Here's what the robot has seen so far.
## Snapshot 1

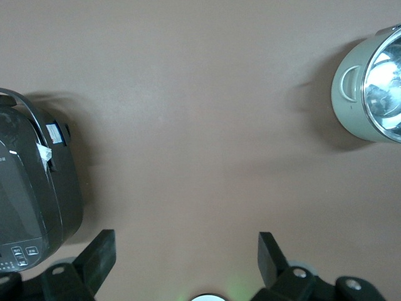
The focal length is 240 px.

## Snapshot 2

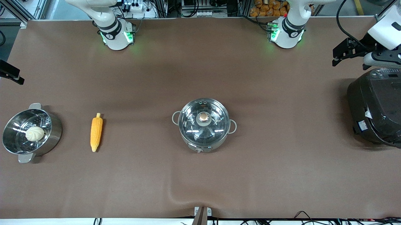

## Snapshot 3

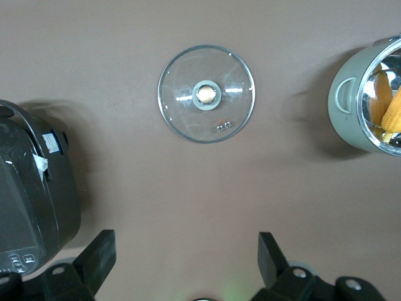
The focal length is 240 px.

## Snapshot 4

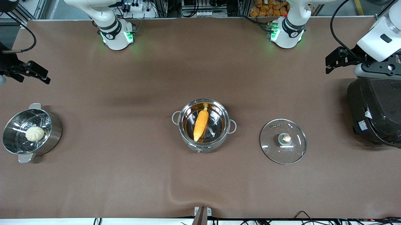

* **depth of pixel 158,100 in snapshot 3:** 61 centimeters
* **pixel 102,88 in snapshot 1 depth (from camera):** 61 centimeters
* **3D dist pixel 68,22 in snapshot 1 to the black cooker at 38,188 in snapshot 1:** 40 centimeters
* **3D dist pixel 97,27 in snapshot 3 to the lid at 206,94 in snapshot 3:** 31 centimeters
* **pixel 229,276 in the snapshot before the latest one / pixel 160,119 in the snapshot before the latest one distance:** 49 centimeters
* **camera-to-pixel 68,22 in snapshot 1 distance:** 58 centimeters
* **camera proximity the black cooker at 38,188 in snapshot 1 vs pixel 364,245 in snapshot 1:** the black cooker at 38,188 in snapshot 1
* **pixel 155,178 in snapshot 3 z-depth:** 65 centimeters
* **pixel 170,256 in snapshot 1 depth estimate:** 68 centimeters
